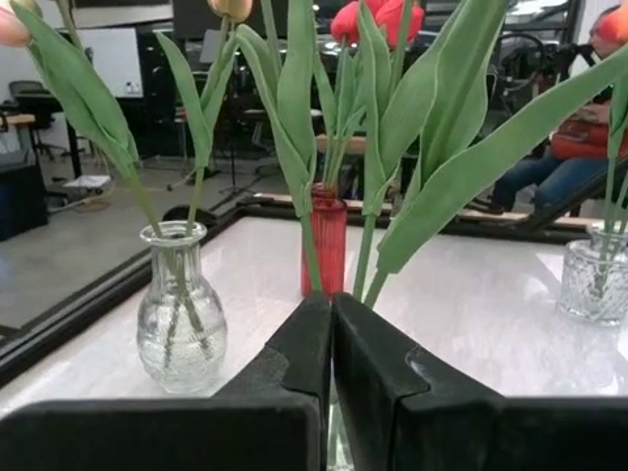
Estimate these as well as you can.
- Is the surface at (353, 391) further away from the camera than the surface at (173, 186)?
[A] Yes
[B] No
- B
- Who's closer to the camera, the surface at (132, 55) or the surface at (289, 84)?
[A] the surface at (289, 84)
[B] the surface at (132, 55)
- A
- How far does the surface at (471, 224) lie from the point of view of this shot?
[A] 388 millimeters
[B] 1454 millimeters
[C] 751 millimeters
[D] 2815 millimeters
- C
